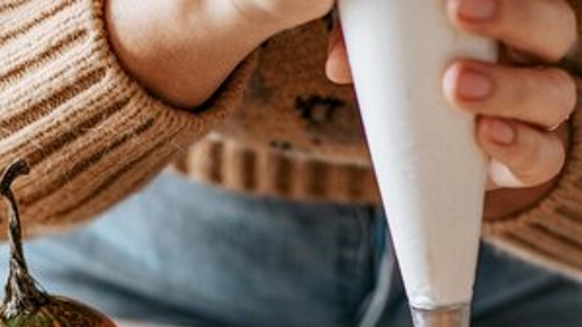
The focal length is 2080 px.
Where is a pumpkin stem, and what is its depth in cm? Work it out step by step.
Location: (18, 273)
Edge pixels: (10, 164), (22, 312)
Size in the image = √((22 - 10)² + (312 - 164)²) = 148 px
Actual size ≈ 5.8 cm
Distance from the camera = focal length × actual size / size in the image = 2080 × 5.8 / 148 = 81.5 cm
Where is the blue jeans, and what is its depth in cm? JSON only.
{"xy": [294, 279], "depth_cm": 121.6}
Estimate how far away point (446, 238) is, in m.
0.734
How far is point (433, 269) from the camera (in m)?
0.742
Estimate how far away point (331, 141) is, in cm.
103.5
